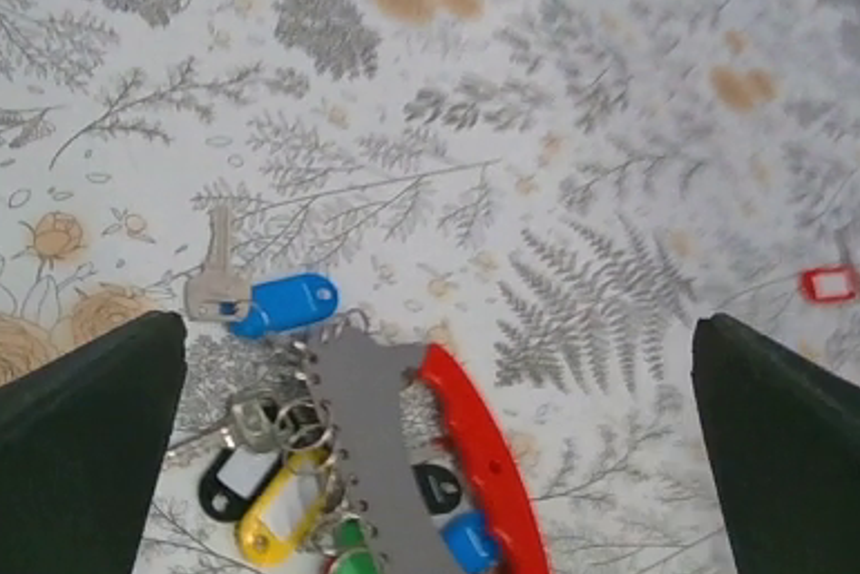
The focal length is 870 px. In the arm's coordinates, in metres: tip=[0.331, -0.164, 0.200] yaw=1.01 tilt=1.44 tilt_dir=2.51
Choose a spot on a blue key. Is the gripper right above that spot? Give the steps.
Blue key: at (465, 534)
Spot straight below the gripper: (157, 536)
Gap right in the picture ≈ 0.116 m
Gap up in the picture ≈ 0.010 m
Picture right, in the arm's axes = (cos(yaw), sin(yaw)) = (cos(1.01), sin(1.01)) = (0.532, 0.847)
Picture up, in the arm's axes = (-sin(yaw), cos(yaw)) = (-0.847, 0.532)
Move = gap right × picture right + gap up × picture up = 0.116 × (0.532, 0.847) + 0.010 × (-0.847, 0.532) = (0.053, 0.104) m
Target = tip + move = (0.331, -0.164) + (0.053, 0.104) = (0.384, -0.060) m
Distance to move = √(0.053² + 0.104²) = 0.117 m
Lined up (within 0.02 m)? 0.117 ≥ 0.02, so no
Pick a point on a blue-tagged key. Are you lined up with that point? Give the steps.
Blue-tagged key: at (298, 300)
Spot straight below the gripper: (157, 536)
Gap right in the picture ≈ 0.038 m
Gap up in the picture ≈ 0.094 m
Picture right, in the arm's axes = (cos(yaw), sin(yaw)) = (cos(1.01), sin(1.01)) = (0.532, 0.847)
Picture up, in the arm's axes = (-sin(yaw), cos(yaw)) = (-0.847, 0.532)
Move = gap right × picture right + gap up × picture up = 0.038 × (0.532, 0.847) + 0.094 × (-0.847, 0.532) = (-0.059, 0.082) m
Target = tip + move = (0.331, -0.164) + (-0.059, 0.082) = (0.272, -0.082) m
Distance to move = √((-0.059)² + 0.082²) = 0.101 m
Lined up (within 0.02 m)? 0.101 ≥ 0.02, so no
